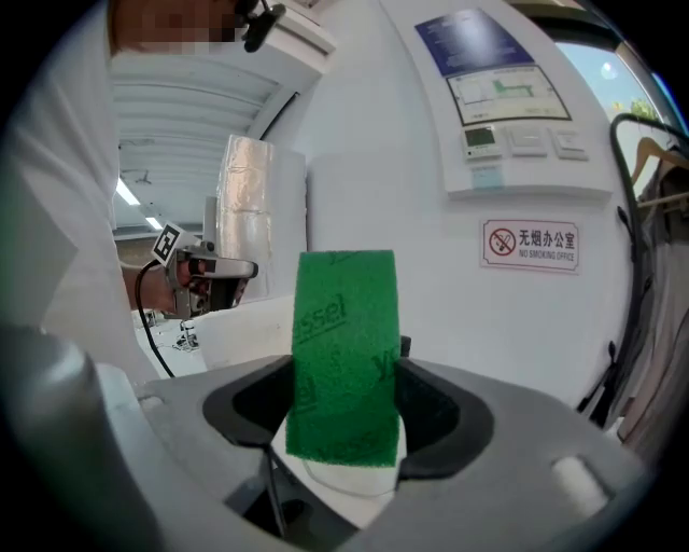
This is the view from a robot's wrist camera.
How far does the sponge lie from the point of view of this shot? Give it in millimeters. Answer in JSON.
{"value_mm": 92}
how far between the point at 467,276 and the point at 461,275
Give it in millimeters. Answer in JSON.
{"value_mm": 17}
Estimate the camera's range to the point at 277,223. Give it in millimeters. Answer in JSON.
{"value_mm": 637}
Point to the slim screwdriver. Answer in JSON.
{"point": null}
